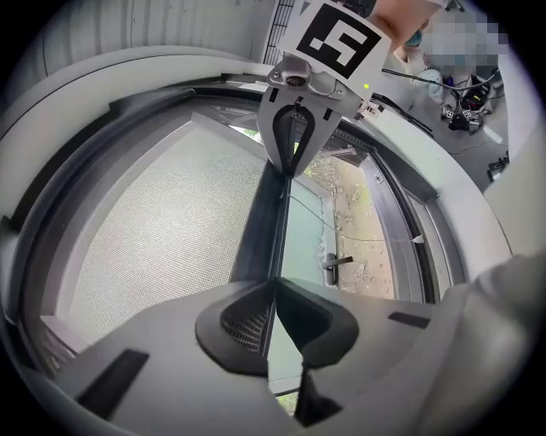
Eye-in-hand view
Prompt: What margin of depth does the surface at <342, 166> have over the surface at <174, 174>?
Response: 182.7 centimetres

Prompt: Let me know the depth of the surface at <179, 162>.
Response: 33.6 centimetres

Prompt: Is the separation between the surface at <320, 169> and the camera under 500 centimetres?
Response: yes

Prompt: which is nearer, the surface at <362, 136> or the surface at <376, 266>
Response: the surface at <362, 136>

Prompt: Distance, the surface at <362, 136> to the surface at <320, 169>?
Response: 232.1 centimetres

